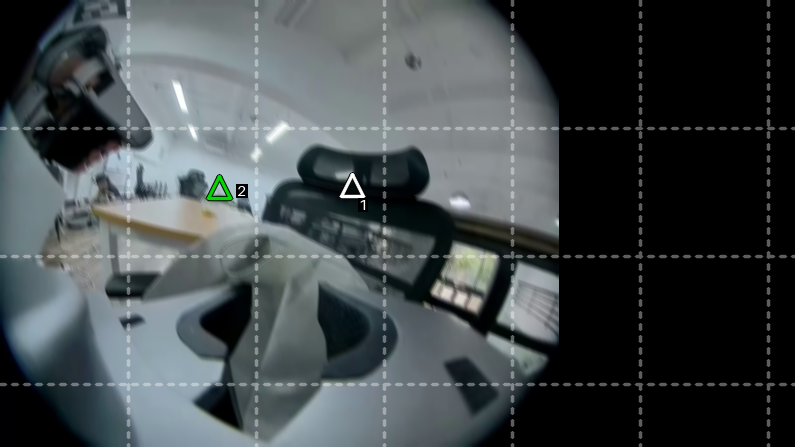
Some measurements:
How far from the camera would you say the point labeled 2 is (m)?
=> Roughly 5.47 m from the viewpoint.
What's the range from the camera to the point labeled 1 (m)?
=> The point labeled 1 sits about 0.33 m away.
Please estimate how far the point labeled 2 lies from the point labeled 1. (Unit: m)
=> Just about 6.08 m.
